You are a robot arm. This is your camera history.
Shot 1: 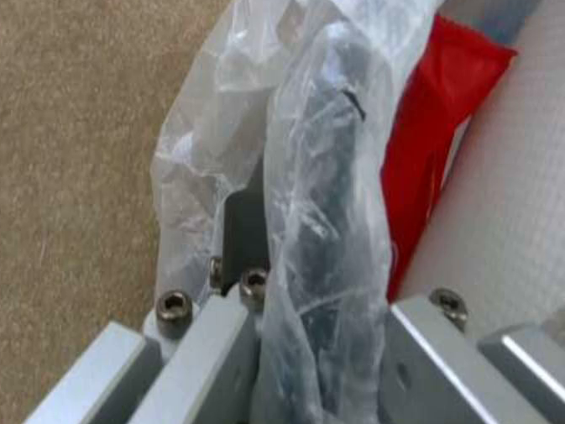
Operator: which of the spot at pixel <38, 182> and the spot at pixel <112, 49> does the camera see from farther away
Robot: The spot at pixel <112, 49>
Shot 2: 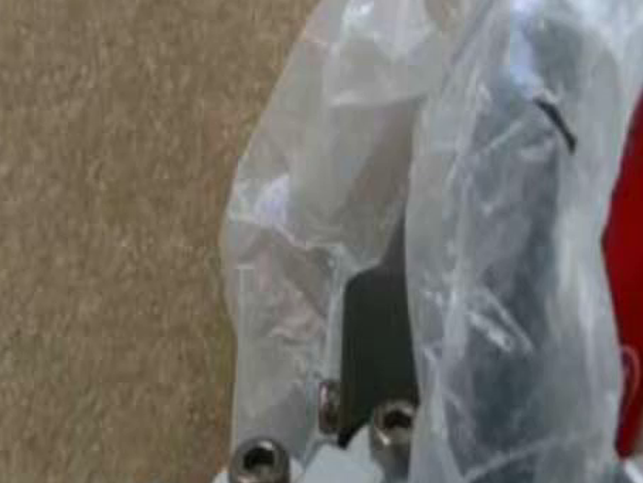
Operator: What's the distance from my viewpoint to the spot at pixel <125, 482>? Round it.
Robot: Around 30 cm
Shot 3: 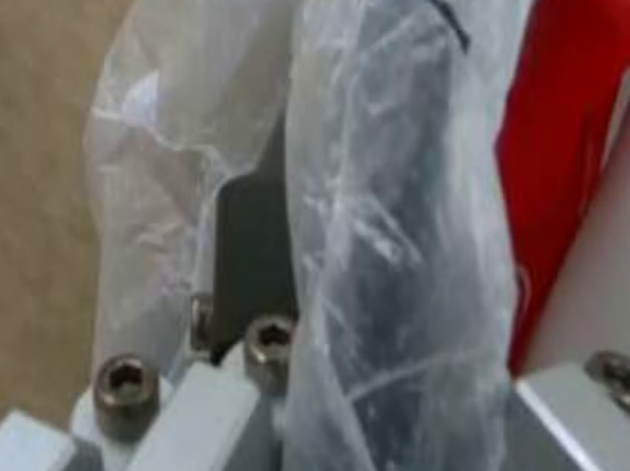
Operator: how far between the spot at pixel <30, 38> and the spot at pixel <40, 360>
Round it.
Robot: Around 16 cm
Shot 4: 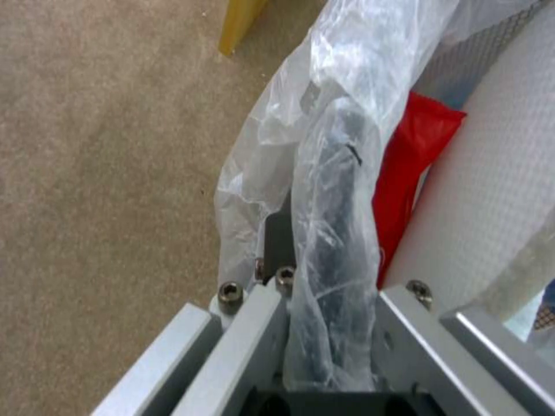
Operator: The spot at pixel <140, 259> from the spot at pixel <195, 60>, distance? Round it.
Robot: Around 31 cm
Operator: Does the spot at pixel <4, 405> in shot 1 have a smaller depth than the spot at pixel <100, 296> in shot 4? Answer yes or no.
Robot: Yes
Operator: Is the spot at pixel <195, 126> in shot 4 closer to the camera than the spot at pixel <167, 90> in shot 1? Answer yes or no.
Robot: No
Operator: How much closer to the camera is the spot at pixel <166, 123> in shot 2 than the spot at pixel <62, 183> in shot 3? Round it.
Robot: 8 cm
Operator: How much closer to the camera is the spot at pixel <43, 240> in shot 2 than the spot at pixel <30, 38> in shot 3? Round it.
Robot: 13 cm
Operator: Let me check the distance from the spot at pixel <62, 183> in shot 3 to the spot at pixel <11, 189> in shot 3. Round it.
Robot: Around 3 cm
